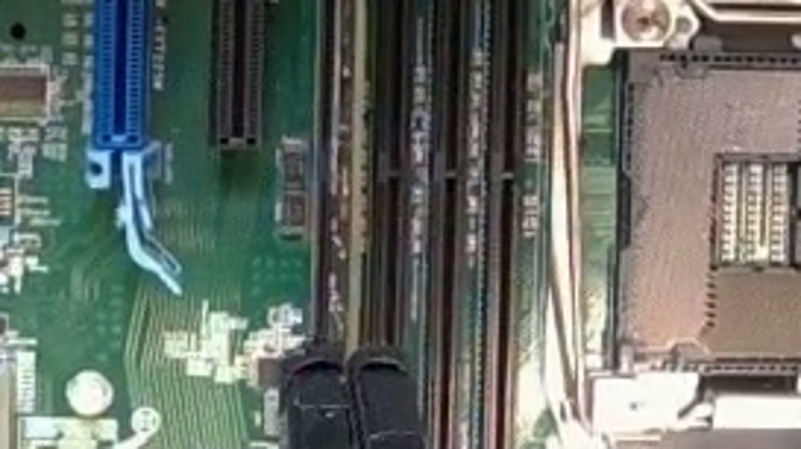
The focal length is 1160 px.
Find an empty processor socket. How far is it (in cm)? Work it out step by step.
Position in the image: (770, 203)
Opposite edges: (756, 372), (763, 58)
Size in the image = √((763 - 756)² + (372 - 58)²) = 314 px
Physical size ≈ 5.7 cm
Depth = focal length · physical size / size in the image = 1160 · 5.7 / 314 = 21.1 cm
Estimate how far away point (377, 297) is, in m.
0.21
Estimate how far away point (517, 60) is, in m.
0.21
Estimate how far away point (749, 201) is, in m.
0.21
